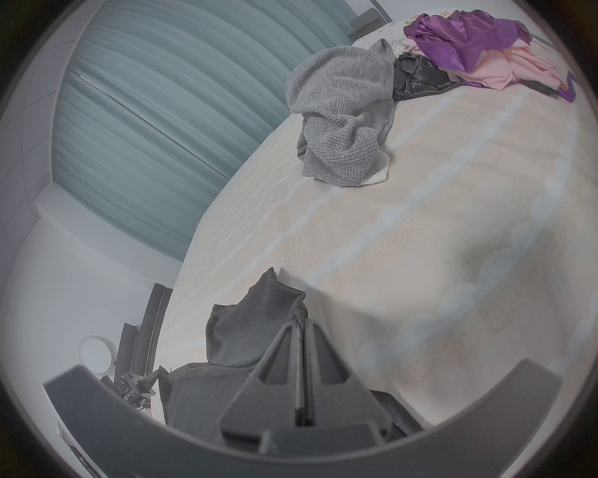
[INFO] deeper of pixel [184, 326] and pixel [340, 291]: Pixel [184, 326]
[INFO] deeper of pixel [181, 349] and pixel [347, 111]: Pixel [181, 349]
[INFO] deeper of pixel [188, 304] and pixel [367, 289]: Pixel [188, 304]
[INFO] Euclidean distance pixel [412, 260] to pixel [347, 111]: 15 centimeters
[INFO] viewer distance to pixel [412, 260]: 9 centimeters
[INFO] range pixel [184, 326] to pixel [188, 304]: 7 centimeters
